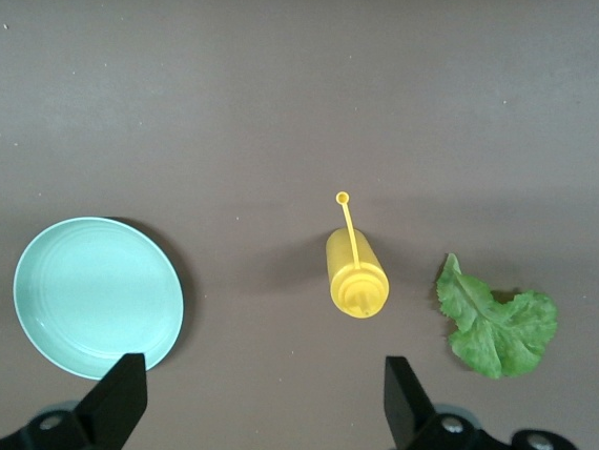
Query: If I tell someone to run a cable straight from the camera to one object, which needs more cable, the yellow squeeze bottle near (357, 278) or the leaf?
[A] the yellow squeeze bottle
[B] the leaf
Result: B
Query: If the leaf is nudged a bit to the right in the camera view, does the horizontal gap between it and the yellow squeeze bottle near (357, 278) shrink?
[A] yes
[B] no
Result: B
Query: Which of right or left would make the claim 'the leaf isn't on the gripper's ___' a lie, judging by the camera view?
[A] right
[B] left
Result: A
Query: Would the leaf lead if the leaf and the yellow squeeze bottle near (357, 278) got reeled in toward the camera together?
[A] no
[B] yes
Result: A
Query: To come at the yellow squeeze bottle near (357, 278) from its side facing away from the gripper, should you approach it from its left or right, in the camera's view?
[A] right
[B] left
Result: A
